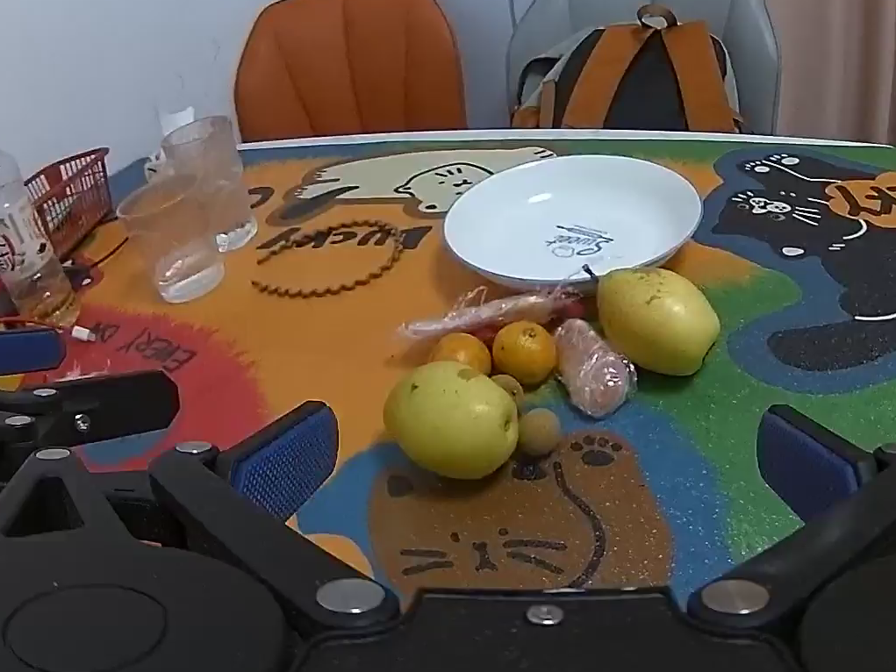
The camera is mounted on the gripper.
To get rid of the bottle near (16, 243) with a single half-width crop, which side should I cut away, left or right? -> left
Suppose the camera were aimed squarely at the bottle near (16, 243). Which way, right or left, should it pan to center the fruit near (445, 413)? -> right
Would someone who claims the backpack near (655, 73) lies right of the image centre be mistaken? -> no
